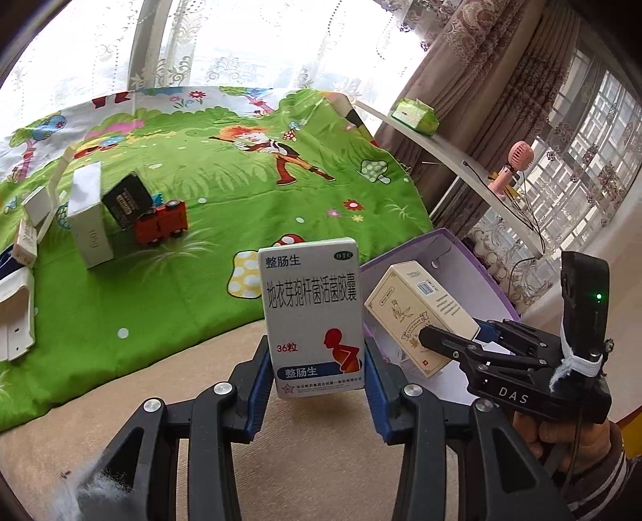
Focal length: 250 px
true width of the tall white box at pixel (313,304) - 3.9 centimeters.
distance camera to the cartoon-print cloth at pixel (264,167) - 34.7 centimeters.
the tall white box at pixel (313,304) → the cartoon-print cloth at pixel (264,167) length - 31.6 centimeters.
